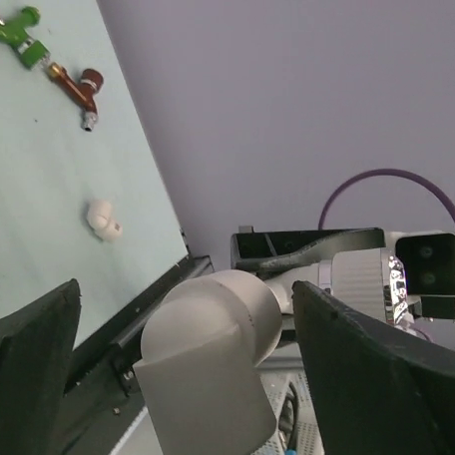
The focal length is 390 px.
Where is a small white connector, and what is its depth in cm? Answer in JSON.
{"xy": [104, 219], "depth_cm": 61.0}
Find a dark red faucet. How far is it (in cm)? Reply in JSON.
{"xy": [77, 88], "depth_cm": 63.1}
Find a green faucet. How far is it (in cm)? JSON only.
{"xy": [15, 27], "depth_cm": 54.4}
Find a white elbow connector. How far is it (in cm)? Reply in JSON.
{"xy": [212, 369], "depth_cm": 10.8}
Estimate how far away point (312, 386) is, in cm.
12.4
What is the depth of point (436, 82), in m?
0.638
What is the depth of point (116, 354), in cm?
60.6
